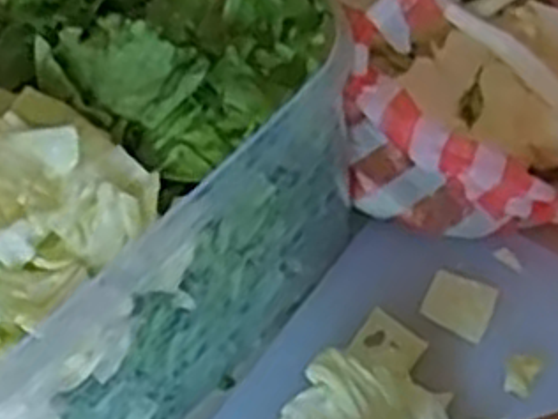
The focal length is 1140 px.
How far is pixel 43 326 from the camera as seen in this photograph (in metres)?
0.358

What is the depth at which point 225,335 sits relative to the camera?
1.475 ft

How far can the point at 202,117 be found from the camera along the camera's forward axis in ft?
1.279

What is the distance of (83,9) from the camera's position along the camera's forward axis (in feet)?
1.357

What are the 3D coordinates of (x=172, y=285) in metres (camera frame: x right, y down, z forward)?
(-0.035, 0.026, 0.398)

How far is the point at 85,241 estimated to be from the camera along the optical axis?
372mm

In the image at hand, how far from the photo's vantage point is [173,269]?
396mm

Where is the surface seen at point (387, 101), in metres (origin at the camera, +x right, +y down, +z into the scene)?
(0.042, -0.042, 0.445)

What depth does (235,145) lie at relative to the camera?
1.265ft

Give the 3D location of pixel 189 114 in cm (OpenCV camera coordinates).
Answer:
(-2.8, -3.1, 39.3)

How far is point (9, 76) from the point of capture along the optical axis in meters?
0.432

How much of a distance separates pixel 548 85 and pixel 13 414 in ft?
0.813

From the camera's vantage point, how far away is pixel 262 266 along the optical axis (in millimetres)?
437

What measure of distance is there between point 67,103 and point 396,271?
0.157 meters
